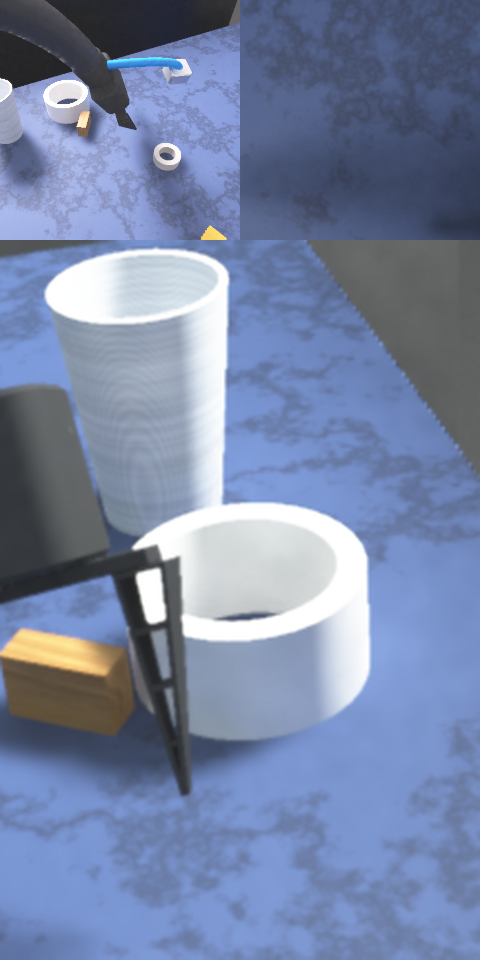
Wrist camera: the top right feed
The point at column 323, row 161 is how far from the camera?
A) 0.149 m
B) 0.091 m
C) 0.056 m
A
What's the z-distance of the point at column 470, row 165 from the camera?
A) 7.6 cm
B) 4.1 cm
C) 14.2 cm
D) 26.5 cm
C
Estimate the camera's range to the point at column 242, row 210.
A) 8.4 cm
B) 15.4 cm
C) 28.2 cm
B
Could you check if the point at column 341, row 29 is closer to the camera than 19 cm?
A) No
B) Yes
B
